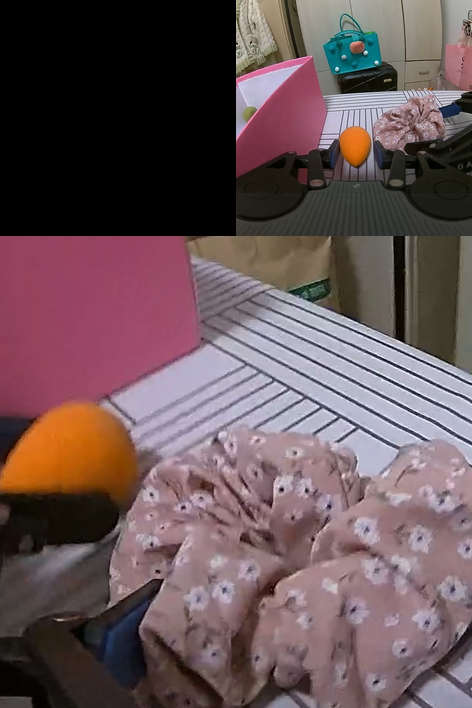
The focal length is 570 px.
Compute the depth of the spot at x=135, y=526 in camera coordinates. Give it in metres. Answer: Roughly 0.156 metres.
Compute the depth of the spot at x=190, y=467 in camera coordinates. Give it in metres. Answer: Roughly 0.160 metres.
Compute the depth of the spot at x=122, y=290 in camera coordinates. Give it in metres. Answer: Roughly 0.241 metres.
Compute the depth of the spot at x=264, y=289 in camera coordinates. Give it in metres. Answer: Roughly 0.328 metres.
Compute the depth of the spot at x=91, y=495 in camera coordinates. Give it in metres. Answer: Roughly 0.171 metres.
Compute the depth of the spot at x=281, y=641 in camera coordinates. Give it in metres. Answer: Roughly 0.119 metres.
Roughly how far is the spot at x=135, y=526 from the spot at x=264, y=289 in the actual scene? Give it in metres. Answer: About 0.215 metres.
